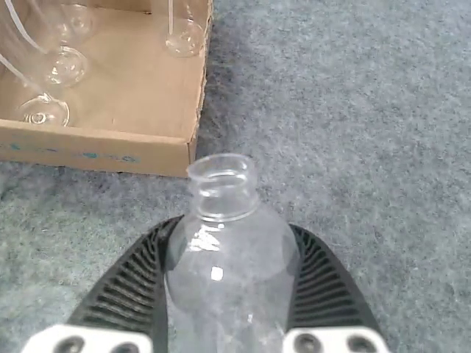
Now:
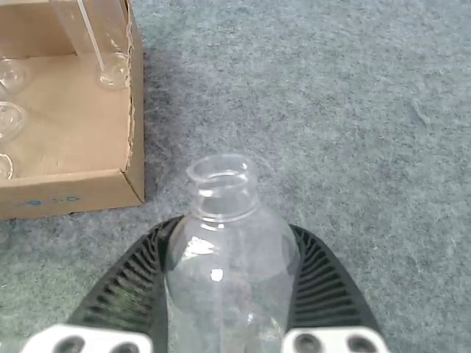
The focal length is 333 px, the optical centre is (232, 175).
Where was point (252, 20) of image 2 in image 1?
[327, 11]
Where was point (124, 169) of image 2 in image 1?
[189, 140]
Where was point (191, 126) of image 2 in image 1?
[249, 109]
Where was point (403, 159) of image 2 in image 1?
[458, 184]
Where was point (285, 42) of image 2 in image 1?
[358, 41]
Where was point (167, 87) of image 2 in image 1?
[231, 64]
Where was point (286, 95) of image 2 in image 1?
[350, 96]
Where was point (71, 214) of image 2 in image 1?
[119, 173]
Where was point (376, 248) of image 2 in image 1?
[416, 268]
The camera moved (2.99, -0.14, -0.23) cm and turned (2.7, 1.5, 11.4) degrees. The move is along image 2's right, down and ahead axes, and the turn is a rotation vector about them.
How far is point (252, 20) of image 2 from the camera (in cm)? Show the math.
Match in image 1: (327, 11)
Lens distortion: small
Without the rotation = (327, 11) rotated by (-2.7, -1.5, -11.4) degrees = (284, 17)
Disparity in x = 284 - 252 = 32 px
Pixels from centre = 284 - 232 = 52 px
Depth = (focal length * move right - pixels from centre * move ahead) / disparity = (333 * 2.99 - 52 * (-0.23)) / 32 = (995.67 - (-11.96)) / 32 = 1007.63 / 32 = 31.5 cm
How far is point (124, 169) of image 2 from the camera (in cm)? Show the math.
Match in image 1: (189, 140)
Lens distortion: small
Without the rotation = (189, 140) rotated by (-2.7, -1.5, -11.4) degrees = (176, 166)
Disparity in x = 176 - 124 = 52 px
Pixels from centre = 176 - 232 = -56 px
Depth = (focal length * move right - pixels from centre * move ahead) / disparity = (333 * 2.99 - (-56) * (-0.23)) / 52 = (995.67 - 12.88) / 52 = 982.79 / 52 = 18.9 cm
